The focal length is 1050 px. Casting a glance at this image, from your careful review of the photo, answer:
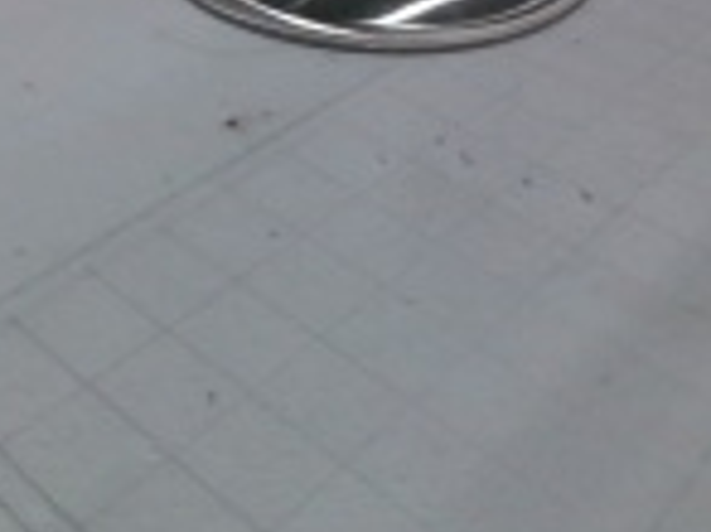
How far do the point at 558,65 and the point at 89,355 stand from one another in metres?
0.16

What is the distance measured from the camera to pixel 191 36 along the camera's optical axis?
29.9 cm

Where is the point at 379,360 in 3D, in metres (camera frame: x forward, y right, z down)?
(0.209, 0.005, 0.018)

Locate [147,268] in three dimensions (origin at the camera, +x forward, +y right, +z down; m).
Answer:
(0.225, -0.044, 0.000)

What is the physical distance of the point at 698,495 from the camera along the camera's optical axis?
189mm

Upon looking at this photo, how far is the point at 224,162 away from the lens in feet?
0.83

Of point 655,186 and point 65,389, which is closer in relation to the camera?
point 65,389

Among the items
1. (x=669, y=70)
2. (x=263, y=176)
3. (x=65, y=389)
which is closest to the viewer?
(x=65, y=389)

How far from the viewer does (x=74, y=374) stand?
201 mm

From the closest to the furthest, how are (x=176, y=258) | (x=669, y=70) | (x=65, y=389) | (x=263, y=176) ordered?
(x=65, y=389) < (x=176, y=258) < (x=263, y=176) < (x=669, y=70)

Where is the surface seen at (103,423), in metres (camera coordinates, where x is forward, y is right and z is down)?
(0.193, -0.046, 0.028)

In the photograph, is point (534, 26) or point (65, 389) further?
point (534, 26)

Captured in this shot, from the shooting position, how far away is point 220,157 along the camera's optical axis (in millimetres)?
255

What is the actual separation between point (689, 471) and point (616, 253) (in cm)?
5.9

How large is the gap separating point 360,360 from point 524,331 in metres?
0.04

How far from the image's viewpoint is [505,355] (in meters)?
0.21

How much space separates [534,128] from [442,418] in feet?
0.34

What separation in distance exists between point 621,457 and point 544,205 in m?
0.07

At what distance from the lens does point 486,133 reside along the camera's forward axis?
27.0 cm

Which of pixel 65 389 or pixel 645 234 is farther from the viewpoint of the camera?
pixel 645 234

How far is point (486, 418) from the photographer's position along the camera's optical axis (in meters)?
0.20

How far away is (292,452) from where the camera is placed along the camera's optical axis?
7.52 inches

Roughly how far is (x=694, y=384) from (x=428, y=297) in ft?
0.18
